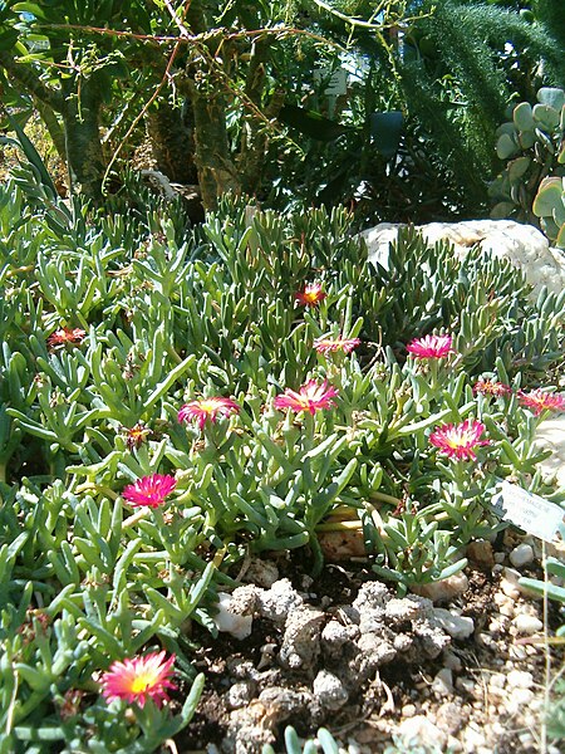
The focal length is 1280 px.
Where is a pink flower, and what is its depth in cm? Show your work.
Position in the image: (139, 679)
Endpoints: (103, 686), (172, 671)
Apparent size = √((172 - 103)² + (686 - 671)²) = 71 px
Physical size ≈ 4.6 cm
Depth = focal length × physical size / apparent size = 1280 × 4.6 / 71 = 82.9 cm
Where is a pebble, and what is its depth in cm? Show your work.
Position in the image: (443, 588)
Endpoints: (416, 593), (467, 583)
Apparent size = √((467 - 416)² + (593 - 583)²) = 52 px
Physical size ≈ 4.3 cm
Depth = focal length × physical size / apparent size = 1280 × 4.3 / 52 = 105.8 cm
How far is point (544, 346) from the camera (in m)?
1.332
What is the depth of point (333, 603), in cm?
102.6
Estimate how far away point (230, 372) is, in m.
1.228
